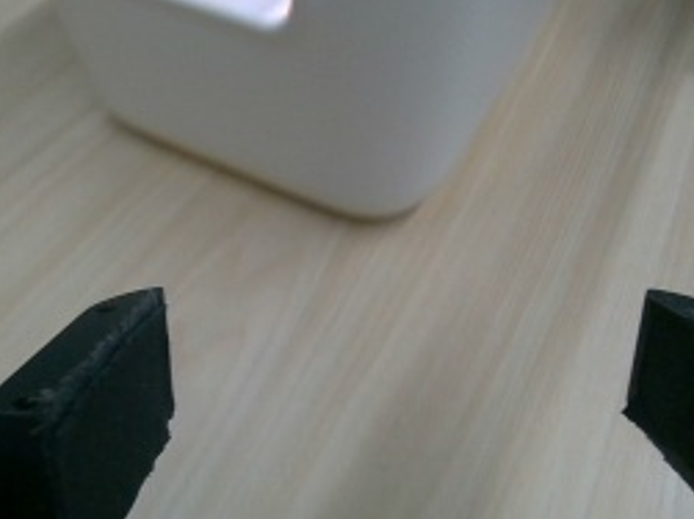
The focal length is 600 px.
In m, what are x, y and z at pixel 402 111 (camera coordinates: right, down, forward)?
(0.018, -0.048, 0.197)

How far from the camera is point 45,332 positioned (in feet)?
0.720

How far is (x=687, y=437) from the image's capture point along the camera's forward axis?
0.085m

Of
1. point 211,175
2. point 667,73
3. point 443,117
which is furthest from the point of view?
point 667,73

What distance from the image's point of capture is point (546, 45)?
322 millimetres

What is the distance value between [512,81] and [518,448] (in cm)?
18.9

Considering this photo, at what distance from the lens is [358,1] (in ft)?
0.554

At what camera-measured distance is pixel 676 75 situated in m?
0.308

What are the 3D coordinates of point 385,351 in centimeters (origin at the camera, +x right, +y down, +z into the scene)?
(1.4, 3.4, 21.6)

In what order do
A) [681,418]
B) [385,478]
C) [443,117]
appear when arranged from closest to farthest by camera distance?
1. [681,418]
2. [385,478]
3. [443,117]

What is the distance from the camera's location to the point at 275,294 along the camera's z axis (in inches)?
9.04

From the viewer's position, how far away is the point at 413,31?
17.5 centimetres

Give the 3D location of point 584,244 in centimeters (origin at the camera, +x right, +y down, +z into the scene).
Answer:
(9.7, -0.6, 24.5)

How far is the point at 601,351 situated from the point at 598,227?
5.9cm

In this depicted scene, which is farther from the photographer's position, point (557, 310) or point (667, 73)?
point (667, 73)

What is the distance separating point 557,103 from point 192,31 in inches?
7.07

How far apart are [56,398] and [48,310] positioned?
7.00 inches

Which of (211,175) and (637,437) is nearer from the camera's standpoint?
(637,437)

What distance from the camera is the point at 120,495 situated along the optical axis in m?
0.078

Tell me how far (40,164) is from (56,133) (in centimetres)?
2.0

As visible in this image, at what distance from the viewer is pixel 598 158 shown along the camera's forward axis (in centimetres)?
27.3

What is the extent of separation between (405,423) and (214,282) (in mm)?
91

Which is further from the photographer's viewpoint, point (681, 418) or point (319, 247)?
point (319, 247)
